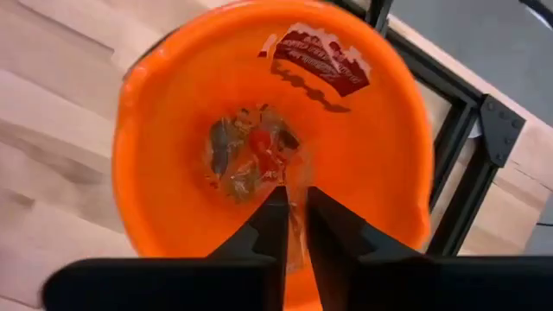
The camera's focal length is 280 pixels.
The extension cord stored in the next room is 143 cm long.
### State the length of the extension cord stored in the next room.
The extension cord is 143 cm long.

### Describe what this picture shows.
A dark gripper reaches over a round orange container holding a few small wrapped-looking items, on a light wood surface next to a black frame.

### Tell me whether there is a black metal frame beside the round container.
Yes, a black frame stands to the right of the container.

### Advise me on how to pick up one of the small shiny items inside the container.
Lower the gripper slowly over the item and close it gently so the thin, shiny covering doesn't slip or tear.

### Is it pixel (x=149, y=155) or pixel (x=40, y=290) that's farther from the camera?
My answer is pixel (x=40, y=290).

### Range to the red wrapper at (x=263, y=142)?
Estimated at 254 millimetres.

